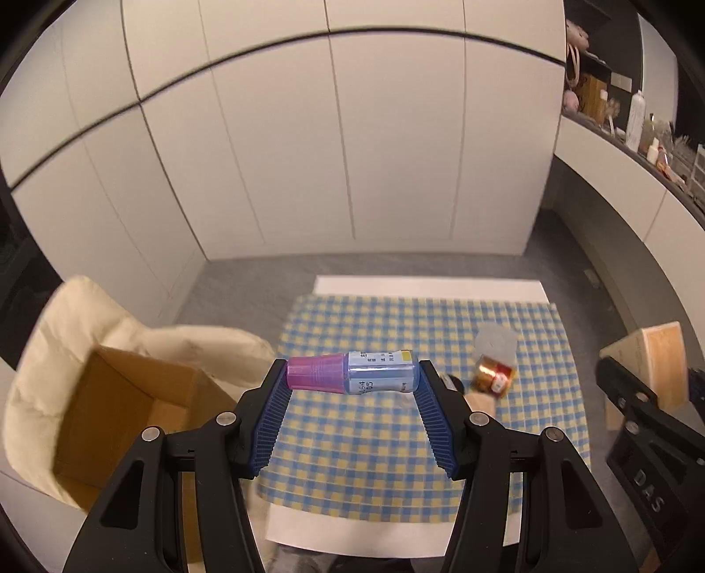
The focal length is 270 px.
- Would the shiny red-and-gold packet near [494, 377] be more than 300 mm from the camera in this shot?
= Yes.
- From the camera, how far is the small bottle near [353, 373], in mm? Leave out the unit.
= 107
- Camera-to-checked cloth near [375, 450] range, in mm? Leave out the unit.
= 364
